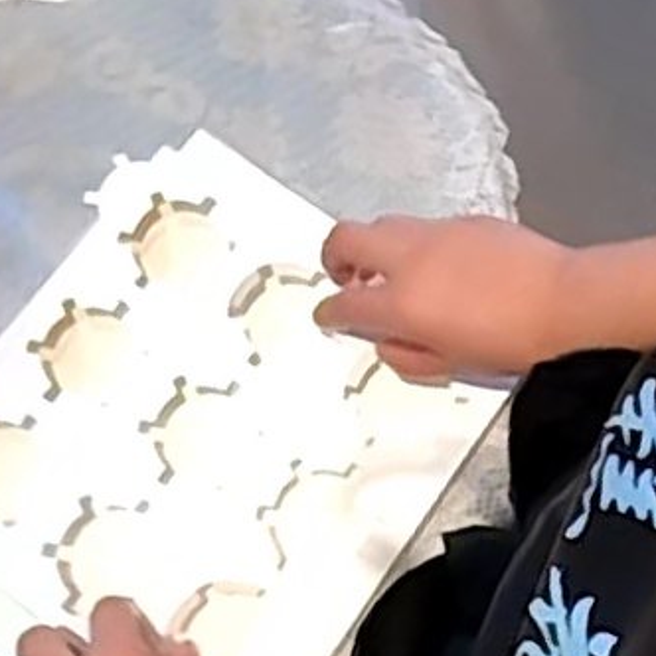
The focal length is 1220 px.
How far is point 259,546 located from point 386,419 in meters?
0.095

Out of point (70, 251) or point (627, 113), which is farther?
point (627, 113)

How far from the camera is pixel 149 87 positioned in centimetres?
74.0

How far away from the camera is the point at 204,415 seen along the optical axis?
66.1cm

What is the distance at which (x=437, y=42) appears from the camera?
0.747m

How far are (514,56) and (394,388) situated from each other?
102.7 centimetres

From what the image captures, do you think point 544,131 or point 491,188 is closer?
point 491,188

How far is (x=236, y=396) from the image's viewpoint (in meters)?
0.661

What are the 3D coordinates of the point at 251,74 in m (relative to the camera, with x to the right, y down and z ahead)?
(-0.046, -0.155, 0.736)

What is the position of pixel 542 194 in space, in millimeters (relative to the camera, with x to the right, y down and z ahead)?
(278, -173, 1561)

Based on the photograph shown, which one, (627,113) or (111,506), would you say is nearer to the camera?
(111,506)

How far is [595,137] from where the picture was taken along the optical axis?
1575mm

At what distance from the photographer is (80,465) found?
2.114 feet

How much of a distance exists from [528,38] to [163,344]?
107.3 cm

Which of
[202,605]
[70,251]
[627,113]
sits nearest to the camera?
[202,605]

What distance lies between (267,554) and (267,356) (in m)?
0.108

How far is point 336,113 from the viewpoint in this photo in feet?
2.400

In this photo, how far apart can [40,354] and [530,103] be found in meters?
1.058

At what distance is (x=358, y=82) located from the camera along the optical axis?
739 mm

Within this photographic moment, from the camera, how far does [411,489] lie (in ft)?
2.107

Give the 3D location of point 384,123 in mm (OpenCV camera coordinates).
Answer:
(34, -124, 731)

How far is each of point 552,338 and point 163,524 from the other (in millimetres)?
228

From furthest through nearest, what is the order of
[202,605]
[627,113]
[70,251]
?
[627,113] > [70,251] > [202,605]
